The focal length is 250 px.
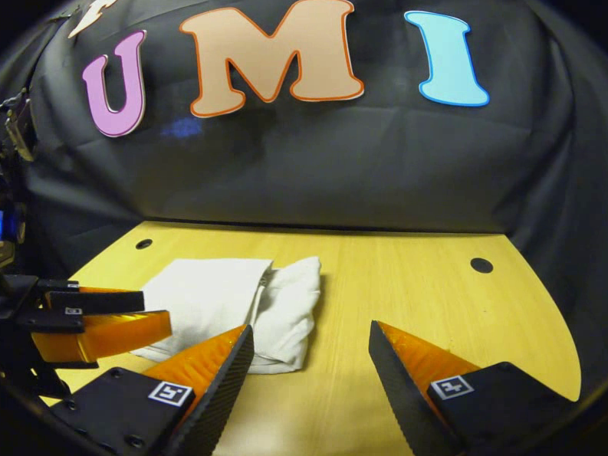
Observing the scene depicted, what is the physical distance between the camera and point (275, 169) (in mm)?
524

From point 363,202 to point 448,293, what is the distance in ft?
0.929

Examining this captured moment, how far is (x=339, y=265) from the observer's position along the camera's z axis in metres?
0.495

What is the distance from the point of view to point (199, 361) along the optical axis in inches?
3.88

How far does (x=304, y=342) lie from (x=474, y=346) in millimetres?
261

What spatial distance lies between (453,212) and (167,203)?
0.745 meters

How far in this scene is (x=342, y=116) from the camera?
0.441m

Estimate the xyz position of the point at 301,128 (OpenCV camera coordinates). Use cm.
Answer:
(-0.5, -22.9, 46.5)

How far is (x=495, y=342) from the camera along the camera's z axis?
257 mm

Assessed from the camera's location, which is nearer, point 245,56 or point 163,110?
point 245,56

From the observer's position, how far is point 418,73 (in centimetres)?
36.3

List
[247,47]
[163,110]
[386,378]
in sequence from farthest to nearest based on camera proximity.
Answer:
[163,110]
[247,47]
[386,378]

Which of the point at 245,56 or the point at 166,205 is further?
the point at 166,205

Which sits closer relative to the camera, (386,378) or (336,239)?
(386,378)

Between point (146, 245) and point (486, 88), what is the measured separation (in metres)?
0.970

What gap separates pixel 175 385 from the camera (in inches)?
2.69

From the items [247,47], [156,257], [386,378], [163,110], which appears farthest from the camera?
[156,257]

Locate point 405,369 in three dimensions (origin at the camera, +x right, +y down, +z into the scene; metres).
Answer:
(0.046, 0.074, 0.090)

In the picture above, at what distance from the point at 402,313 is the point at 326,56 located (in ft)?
1.809

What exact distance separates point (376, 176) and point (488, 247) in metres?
0.350

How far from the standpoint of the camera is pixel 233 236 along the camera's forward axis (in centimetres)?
63.1

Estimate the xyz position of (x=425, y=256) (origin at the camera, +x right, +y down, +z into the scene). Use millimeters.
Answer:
(267, 71, 492)

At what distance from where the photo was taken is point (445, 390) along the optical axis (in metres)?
0.061
